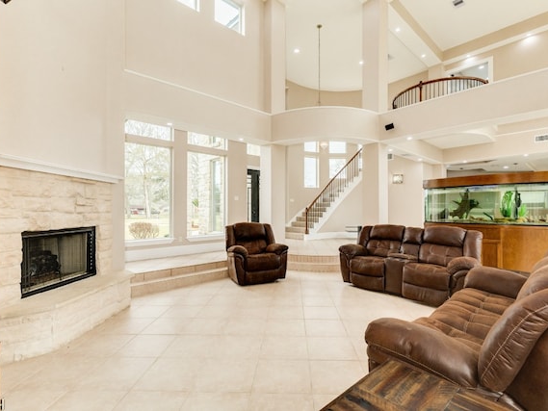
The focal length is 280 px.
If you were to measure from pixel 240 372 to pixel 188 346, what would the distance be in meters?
0.72

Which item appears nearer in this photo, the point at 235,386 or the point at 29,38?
the point at 235,386

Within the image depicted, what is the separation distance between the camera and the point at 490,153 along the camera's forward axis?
8.12 meters

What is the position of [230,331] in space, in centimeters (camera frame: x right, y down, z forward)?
(-46, 135, 298)

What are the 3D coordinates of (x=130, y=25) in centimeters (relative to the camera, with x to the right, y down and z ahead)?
(-238, -300, 469)

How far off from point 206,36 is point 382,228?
5222 millimetres

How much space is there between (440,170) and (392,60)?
403 cm

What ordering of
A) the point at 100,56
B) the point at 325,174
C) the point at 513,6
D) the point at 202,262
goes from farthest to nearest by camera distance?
the point at 325,174
the point at 513,6
the point at 202,262
the point at 100,56

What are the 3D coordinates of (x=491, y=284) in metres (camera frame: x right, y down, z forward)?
(2.11, 0.76, 2.62)

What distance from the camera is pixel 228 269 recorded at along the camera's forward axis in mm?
5236

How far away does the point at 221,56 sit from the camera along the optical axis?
6054 mm

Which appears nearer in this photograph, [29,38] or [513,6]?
[29,38]

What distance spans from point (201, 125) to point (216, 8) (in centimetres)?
285

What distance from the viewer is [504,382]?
115cm

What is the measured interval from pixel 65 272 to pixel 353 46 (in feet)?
30.0

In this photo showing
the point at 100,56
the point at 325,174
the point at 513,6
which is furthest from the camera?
the point at 325,174

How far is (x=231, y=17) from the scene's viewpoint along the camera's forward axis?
6514 millimetres

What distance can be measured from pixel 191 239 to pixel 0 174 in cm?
425

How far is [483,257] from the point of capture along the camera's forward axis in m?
4.81

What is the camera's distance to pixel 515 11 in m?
7.01

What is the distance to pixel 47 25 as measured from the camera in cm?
303

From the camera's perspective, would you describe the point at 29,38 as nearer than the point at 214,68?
Yes

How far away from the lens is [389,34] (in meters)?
7.86
